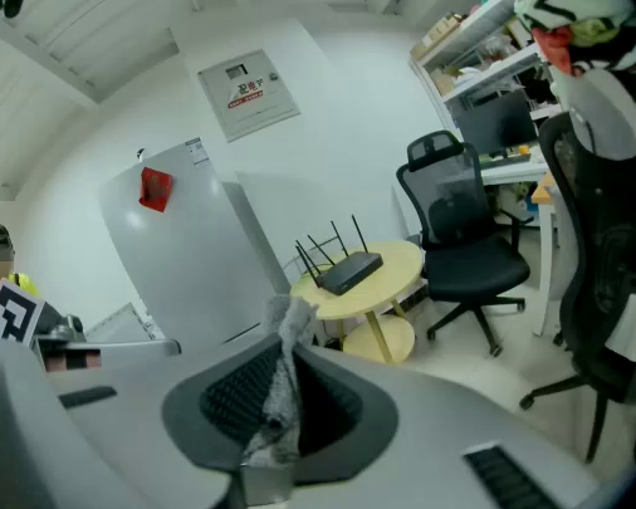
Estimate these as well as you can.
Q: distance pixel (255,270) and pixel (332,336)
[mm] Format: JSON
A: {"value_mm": 727}
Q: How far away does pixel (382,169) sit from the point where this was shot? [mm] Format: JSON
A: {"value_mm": 1241}
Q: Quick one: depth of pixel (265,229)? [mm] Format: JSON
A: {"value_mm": 1080}
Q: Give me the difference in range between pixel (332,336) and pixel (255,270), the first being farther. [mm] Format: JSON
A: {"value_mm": 428}
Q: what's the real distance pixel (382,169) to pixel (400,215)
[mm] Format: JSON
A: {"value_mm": 352}
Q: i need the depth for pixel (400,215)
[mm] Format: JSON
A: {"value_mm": 1328}
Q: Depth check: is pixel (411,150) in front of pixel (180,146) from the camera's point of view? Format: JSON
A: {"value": false}
